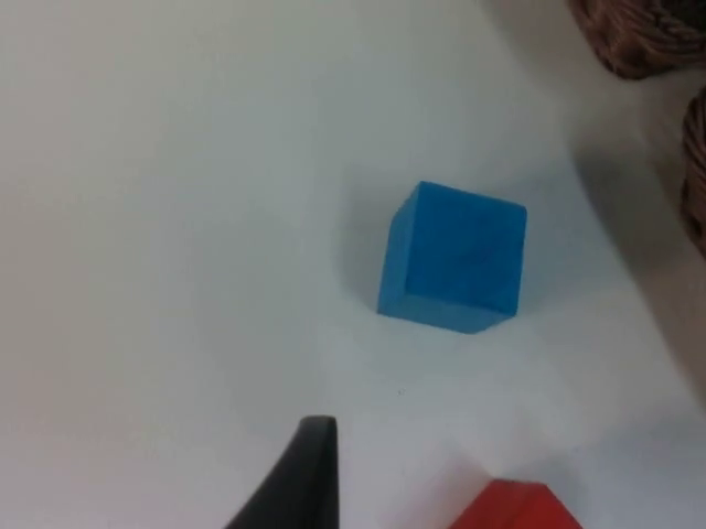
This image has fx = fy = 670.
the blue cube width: 63mm
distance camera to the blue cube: 278mm
